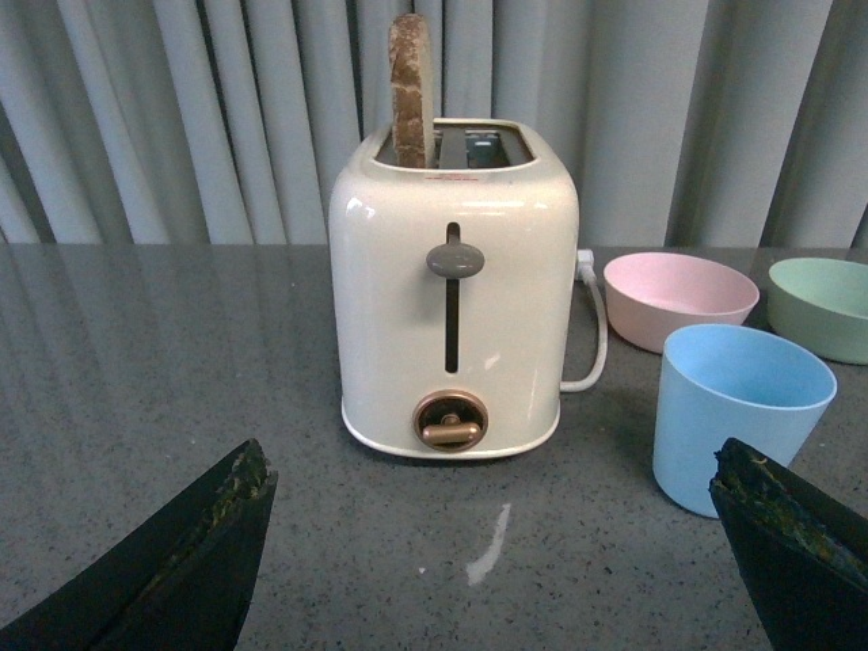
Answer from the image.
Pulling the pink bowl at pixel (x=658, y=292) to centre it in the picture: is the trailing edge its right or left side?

right

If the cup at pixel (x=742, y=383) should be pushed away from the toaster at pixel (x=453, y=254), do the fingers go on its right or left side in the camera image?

left

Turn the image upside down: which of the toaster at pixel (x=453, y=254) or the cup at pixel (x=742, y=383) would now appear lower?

the toaster

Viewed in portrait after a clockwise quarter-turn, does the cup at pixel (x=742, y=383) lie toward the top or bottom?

bottom

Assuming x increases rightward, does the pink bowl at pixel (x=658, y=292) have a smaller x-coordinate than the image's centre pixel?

no

